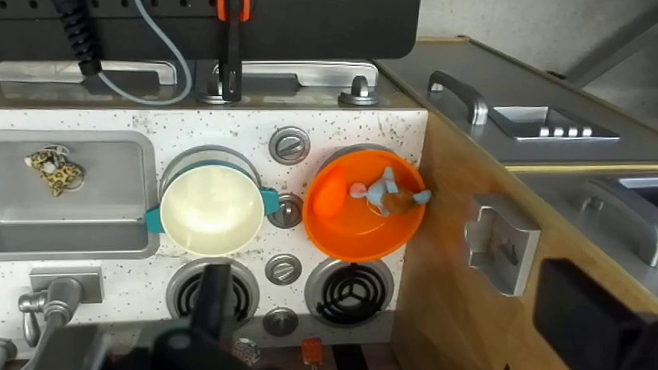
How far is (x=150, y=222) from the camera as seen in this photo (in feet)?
2.366

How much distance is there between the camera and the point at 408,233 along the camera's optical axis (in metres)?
0.721

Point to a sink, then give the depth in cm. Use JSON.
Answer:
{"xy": [55, 235], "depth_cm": 78.3}

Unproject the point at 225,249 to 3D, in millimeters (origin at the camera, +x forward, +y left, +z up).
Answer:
(700, 131, -81)

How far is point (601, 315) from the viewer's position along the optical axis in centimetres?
12.8

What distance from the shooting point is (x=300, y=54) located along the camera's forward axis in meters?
0.538

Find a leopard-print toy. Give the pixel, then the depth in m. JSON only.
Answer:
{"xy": [55, 169], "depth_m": 0.770}

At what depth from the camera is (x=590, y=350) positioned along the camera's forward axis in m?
0.132

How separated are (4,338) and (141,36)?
1.831 ft

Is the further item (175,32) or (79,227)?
(79,227)

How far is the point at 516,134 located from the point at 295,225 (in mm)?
298

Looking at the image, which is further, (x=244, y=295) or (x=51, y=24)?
(x=244, y=295)

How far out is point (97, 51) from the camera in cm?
50.9

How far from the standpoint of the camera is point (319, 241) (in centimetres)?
71.0

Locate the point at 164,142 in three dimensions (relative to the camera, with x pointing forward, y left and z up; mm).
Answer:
(700, 207, 53)

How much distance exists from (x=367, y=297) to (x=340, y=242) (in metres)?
0.131

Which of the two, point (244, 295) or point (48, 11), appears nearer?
point (48, 11)

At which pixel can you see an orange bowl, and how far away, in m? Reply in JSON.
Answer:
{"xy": [365, 235], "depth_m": 0.734}

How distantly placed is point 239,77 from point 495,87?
45.7 centimetres

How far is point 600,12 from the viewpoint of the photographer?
1.246m
